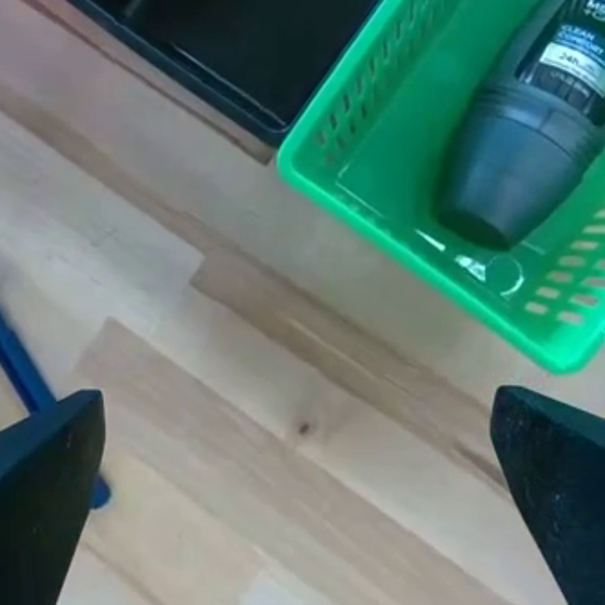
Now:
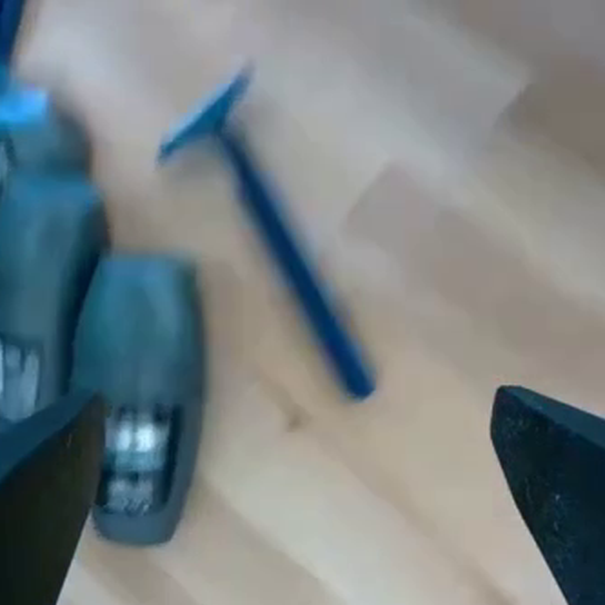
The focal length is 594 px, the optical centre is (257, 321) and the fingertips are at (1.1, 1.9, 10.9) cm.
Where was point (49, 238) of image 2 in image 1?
out of view
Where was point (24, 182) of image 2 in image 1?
out of view
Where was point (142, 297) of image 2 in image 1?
out of view
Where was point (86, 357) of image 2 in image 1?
out of view
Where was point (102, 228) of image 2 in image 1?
out of view
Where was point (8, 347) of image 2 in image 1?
out of view
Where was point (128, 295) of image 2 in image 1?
out of view
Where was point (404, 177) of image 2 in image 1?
[121, 328]
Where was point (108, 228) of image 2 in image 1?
out of view
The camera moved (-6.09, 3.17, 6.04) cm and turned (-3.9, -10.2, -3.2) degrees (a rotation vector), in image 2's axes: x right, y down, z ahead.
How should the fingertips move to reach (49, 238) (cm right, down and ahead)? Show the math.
Same point in image 1: out of view, so can't triangulate
Depth by eye: about 19.2 cm
Right of the camera = (x - centre x) * depth / focal length = (49 - 257) * 19.2 / 594 = -6.7 cm
Down from the camera = (y - centre y) * depth / focal length = (238 - 321) * 19.2 / 594 = -2.7 cm
From the fingertips = (right, down, depth) - fingertips = (-6.7, -2.7, 19.2) - (1.1, 1.9, 10.9) = (-7.8, -4.6, 8.3) cm
Between the fingers? no
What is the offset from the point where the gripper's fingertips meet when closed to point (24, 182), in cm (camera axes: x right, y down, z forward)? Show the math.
Same point in image 1: out of view, so can't triangulate
Depth by eye: about 19.9 cm
Right of the camera = (x - centre x) * depth / focal length = (24 - 257) * 19.9 / 594 = -7.8 cm
Down from the camera = (y - centre y) * depth / focal length = (182 - 321) * 19.9 / 594 = -4.7 cm
From the fingertips = (right, down, depth) - fingertips = (-7.8, -4.7, 19.9) - (1.1, 1.9, 10.9) = (-8.9, -6.6, 9.0) cm
Between the fingers? no
